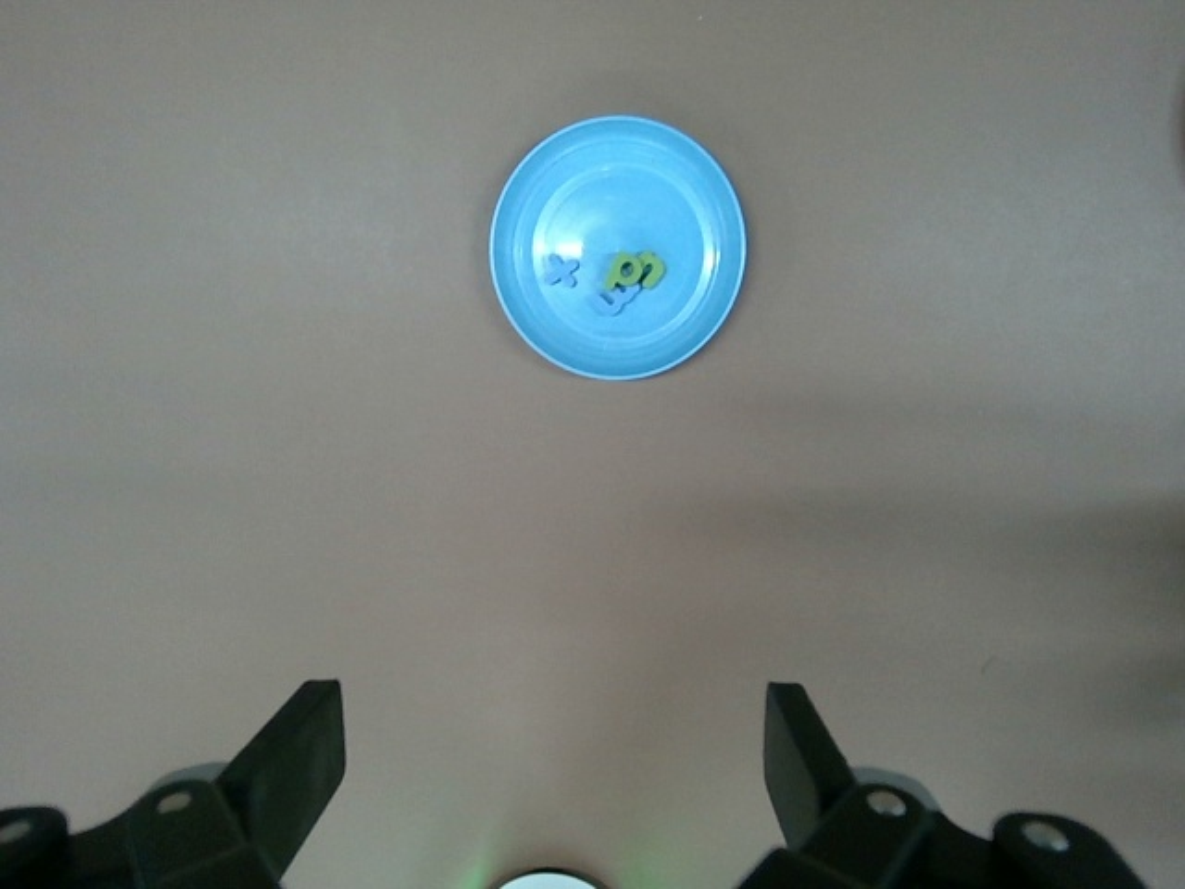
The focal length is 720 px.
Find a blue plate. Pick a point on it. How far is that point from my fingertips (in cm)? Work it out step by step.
Where the fingertips would meet: at (553, 723), depth ~ 16.4 cm
Blue plate: at (619, 223), depth ~ 57.3 cm
Forward = object depth - fingertip depth = 57.3 - 16.4 = 40.9 cm
Right of the fingertips ~ 2.7 cm
Down from the fingertips ~ -24.6 cm
Straight-line distance = sqrt(forward**2 + right**2 + down**2) = sqrt(40.9**2 + 2.7**2 + (-24.6)**2) = 47.8 cm
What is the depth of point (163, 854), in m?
0.092
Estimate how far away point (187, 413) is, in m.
0.619
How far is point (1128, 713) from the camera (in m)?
0.649
